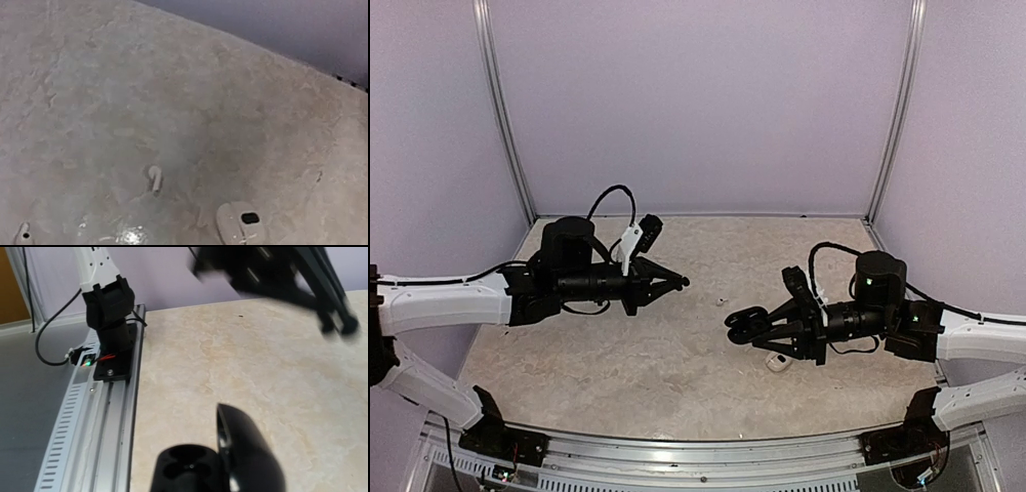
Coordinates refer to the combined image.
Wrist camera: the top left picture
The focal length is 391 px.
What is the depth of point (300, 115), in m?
0.538
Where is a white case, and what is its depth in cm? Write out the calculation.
Pixel: (240, 227)
Edges: (220, 233), (262, 221)
Apparent size = sqrt((262 - 220)^2 + (233 - 221)^2) = 44 px
Actual size ≈ 4.3 cm
Distance from the camera = focal length * actual size / apparent size = 391 * 4.3 / 44 = 38.2 cm
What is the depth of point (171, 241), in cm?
36.0
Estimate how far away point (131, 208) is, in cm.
38.0
